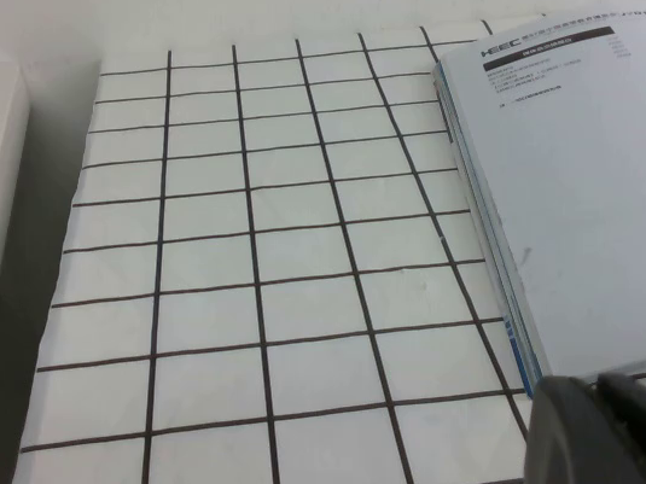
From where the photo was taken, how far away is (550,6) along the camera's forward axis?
2.004 feet

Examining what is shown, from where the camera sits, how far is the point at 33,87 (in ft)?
1.931

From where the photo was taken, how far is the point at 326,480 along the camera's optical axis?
0.285 meters

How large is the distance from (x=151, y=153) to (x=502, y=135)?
22.4cm

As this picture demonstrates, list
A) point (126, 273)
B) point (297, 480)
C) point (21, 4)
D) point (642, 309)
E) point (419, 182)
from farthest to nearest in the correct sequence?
point (21, 4), point (419, 182), point (126, 273), point (642, 309), point (297, 480)

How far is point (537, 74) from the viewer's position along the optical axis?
18.68 inches

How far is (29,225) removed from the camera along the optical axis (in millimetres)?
667

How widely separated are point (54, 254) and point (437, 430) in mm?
497

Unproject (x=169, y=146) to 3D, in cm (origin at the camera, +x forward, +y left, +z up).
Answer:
(47.8, 10.2, 6.3)

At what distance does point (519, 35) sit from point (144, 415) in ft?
1.215

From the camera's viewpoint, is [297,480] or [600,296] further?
[600,296]

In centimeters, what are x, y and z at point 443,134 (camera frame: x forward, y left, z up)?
(47.7, -7.9, 7.1)

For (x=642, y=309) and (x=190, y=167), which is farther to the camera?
(x=190, y=167)

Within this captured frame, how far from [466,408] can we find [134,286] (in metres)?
0.178

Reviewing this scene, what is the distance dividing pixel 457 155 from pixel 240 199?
0.138 m

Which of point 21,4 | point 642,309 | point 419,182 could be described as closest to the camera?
point 642,309

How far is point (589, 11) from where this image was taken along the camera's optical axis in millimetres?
514

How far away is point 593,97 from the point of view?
0.443 meters

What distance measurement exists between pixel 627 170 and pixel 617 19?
0.520 ft

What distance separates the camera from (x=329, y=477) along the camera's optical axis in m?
0.286

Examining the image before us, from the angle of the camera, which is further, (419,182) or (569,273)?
(419,182)

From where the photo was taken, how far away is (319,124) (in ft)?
1.615

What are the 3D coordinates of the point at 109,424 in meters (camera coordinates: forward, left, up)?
(0.308, 0.091, -0.078)
